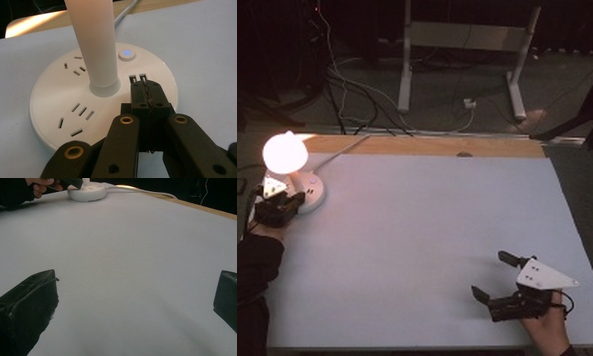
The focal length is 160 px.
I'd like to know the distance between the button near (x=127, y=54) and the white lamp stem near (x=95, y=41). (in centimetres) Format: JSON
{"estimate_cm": 6.6}
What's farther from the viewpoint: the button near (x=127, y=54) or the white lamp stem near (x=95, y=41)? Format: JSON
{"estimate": "button"}
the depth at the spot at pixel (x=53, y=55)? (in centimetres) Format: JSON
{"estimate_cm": 20.5}
